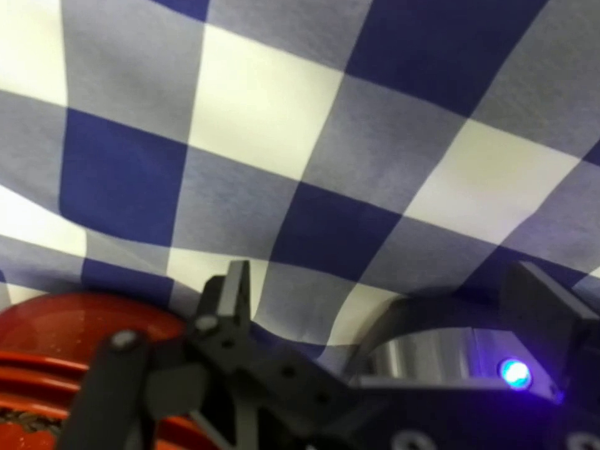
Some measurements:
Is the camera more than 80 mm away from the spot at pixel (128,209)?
yes

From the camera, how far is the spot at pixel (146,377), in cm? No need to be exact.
approximately 10 cm

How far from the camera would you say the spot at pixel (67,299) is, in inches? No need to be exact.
approximately 8 in

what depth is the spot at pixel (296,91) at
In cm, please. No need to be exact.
approximately 14 cm

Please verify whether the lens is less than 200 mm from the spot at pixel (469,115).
yes

